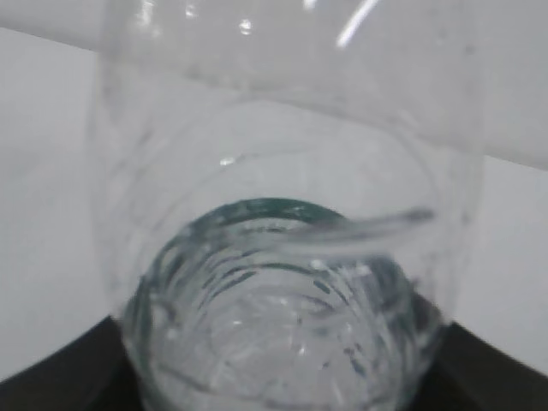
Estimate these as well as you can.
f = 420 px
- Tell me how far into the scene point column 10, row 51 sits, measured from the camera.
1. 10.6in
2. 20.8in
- 2.
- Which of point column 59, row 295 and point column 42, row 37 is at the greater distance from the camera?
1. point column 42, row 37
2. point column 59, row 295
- 1.
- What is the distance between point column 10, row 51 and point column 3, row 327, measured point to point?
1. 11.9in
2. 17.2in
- 2.
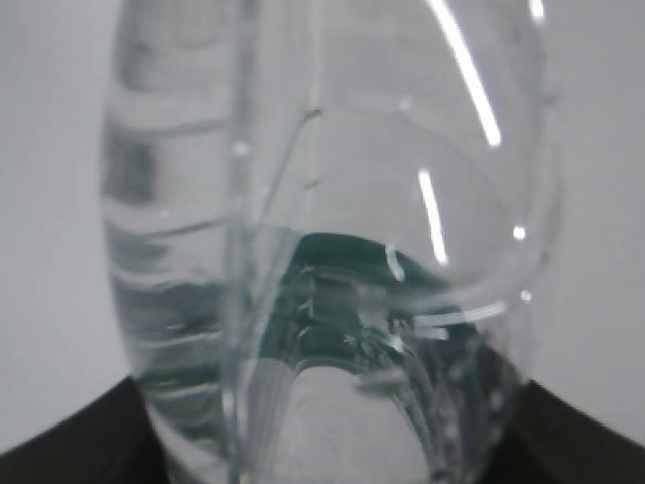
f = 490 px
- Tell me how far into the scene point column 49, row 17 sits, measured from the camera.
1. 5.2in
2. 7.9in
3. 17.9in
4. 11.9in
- 2.
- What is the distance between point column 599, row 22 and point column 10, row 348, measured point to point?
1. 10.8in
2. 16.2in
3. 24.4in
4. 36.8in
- 1.
